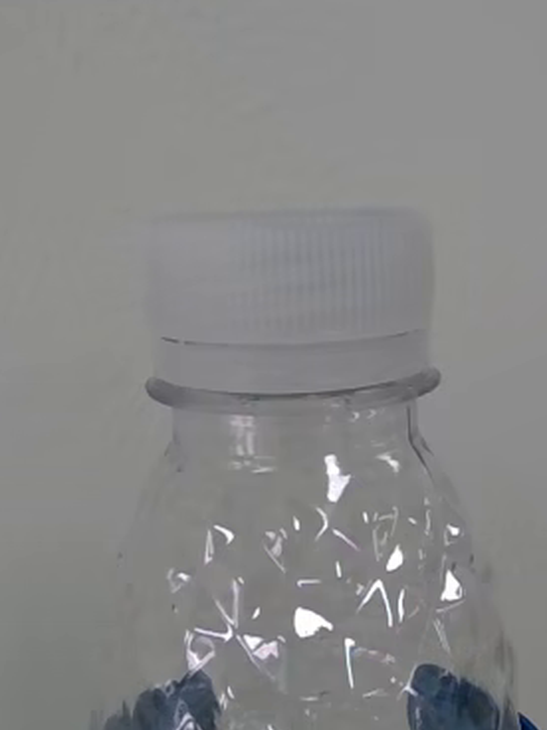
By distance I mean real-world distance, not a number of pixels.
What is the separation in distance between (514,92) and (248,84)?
0.277 ft

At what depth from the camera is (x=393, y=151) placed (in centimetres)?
23.6

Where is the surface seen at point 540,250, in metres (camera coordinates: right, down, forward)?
(0.088, -0.038, 0.259)

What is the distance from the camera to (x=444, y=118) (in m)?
0.240

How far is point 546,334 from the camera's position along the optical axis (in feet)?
0.870

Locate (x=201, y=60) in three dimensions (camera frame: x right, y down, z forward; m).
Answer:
(-0.019, -0.081, 0.221)

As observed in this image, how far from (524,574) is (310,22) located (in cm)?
19.8

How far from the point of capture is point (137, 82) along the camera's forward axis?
0.218m

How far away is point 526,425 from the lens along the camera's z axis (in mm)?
267

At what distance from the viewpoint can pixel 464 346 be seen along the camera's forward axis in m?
0.256

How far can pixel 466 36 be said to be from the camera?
239mm

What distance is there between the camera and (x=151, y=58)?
219 mm

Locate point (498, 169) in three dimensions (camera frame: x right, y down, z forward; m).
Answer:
(0.071, -0.061, 0.249)

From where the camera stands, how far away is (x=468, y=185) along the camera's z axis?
0.806ft
